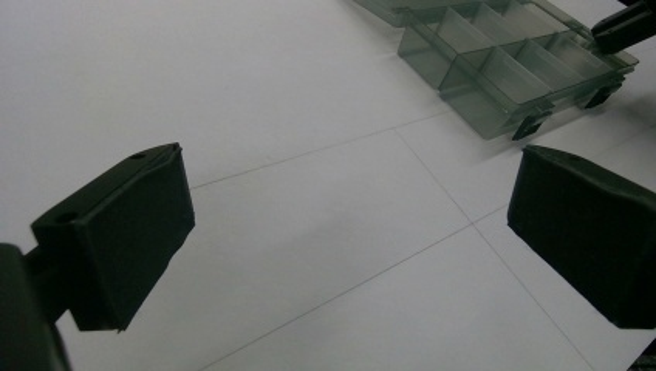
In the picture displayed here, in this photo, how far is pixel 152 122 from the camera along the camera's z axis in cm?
21.6

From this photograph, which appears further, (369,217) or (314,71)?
(314,71)

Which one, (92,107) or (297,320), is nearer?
(297,320)

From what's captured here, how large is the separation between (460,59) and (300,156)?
0.498ft

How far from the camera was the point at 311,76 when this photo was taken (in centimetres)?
27.8

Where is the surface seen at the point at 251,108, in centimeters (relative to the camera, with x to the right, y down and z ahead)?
(-5.5, -5.5, 24.2)

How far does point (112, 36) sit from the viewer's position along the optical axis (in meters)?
0.256

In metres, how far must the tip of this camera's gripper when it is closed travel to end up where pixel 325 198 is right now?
0.104

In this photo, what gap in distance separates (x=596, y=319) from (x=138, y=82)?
33.2 cm

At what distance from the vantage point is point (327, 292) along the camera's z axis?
17.6 centimetres

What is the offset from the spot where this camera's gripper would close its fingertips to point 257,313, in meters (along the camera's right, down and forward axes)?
(-0.039, 0.067, 0.055)

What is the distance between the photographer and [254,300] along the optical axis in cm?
16.6

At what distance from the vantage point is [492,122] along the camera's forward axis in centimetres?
26.1

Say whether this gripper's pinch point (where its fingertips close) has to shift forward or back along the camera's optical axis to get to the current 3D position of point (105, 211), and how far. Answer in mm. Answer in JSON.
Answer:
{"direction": "back", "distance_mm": 48}

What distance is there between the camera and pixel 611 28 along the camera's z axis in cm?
30.8

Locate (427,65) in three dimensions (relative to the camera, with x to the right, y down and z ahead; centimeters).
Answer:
(8.9, -10.7, 29.8)

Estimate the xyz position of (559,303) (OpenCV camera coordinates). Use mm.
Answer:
(138, 71, 199)

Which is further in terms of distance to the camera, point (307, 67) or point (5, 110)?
point (307, 67)

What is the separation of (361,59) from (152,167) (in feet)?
0.874

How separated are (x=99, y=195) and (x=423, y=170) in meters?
0.210

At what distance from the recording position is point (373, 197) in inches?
8.60

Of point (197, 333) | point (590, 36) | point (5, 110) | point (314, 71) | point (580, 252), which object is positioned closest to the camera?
point (580, 252)

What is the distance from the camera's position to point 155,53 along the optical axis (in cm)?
25.6

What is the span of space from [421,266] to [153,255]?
0.512ft

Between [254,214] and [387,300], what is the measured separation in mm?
88

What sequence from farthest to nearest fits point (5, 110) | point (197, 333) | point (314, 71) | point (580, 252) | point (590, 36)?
point (590, 36)
point (314, 71)
point (5, 110)
point (197, 333)
point (580, 252)

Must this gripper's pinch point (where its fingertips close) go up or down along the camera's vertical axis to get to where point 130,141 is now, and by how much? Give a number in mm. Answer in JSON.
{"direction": "up", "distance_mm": 23}
